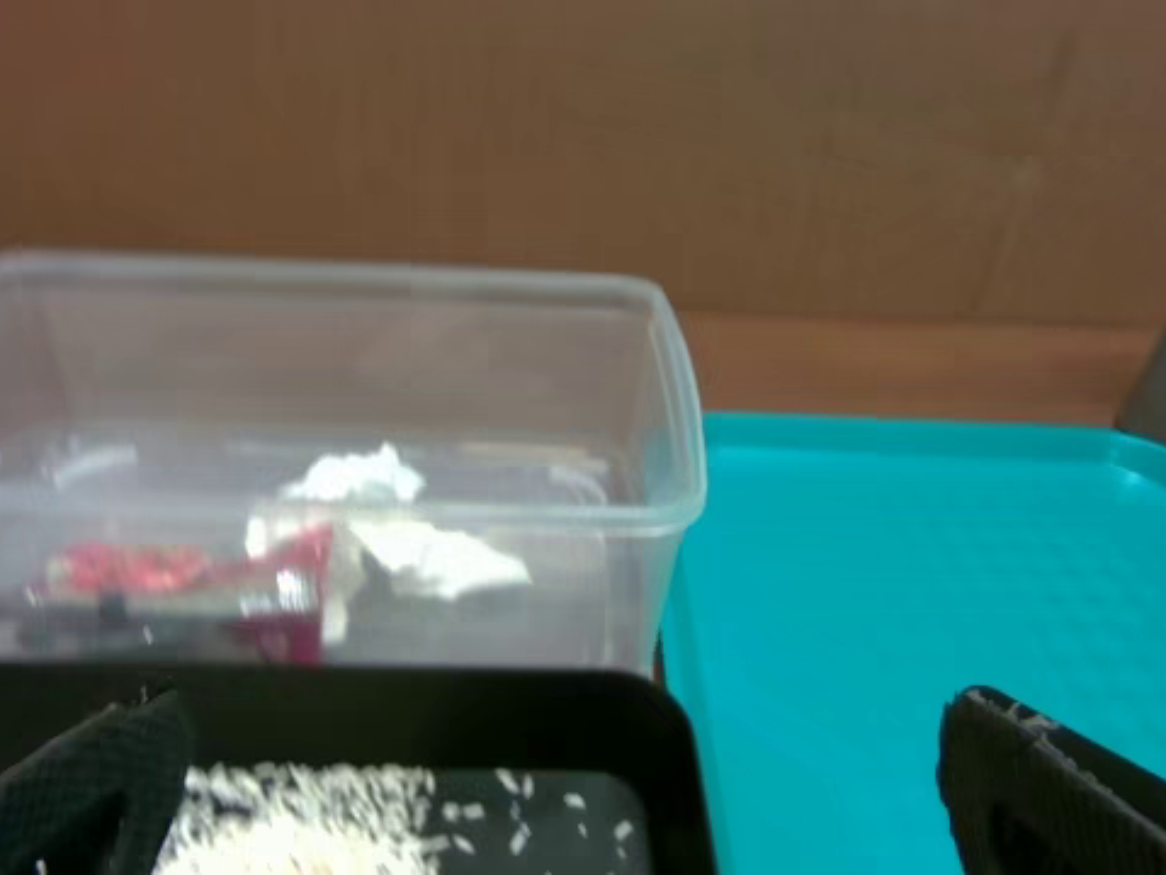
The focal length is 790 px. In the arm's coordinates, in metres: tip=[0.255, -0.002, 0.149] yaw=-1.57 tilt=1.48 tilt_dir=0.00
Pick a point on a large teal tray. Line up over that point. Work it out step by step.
Large teal tray: at (919, 560)
Going straight down, the gripper lands: below the picture
Offset right in the picture ≈ 0.169 m
Offset up in the picture ≈ 0.220 m
Picture right, in the arm's axes = (cos(yaw), sin(yaw)) = (cos(-1.57), sin(-1.57)) = (0.001, -1.000)
Picture up, in the arm's axes = (-sin(yaw), cos(yaw)) = (1.000, 0.001)
Move = offset right * picture right + offset up * picture up = 0.169 * (0.001, -1.000) + 0.220 * (1.000, 0.001) = (0.220, -0.169) m
Goal = tip + move = (0.255, -0.002) + (0.220, -0.169) = (0.475, -0.171) m
Length of the move = sqrt(0.220^2 + (-0.169)^2) = 0.277 m
Lined up to begin with (within 0.02 m)? 0.277 >= 0.02, so no
